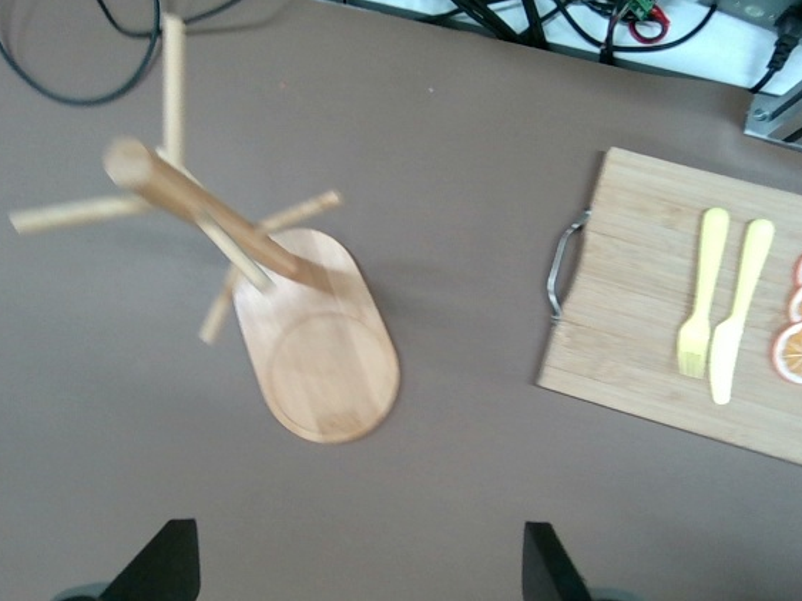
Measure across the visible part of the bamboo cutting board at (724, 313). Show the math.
Real size ≈ 23.7 cm
Edges: (691, 431), (761, 187)
Size in the image = √((761 - 691)² + (431 - 187)²) = 254 px
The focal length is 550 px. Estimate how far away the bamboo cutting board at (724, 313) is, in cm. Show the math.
Depth = focal length · real size / size in the image = 550 · 23.7 / 254 = 51.3 cm
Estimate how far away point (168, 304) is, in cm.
57.5
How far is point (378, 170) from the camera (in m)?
0.560
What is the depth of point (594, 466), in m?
0.528
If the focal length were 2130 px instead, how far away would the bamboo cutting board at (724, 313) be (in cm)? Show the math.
Depth = focal length · real size / size in the image = 2130 · 23.7 / 254 = 198.7 cm
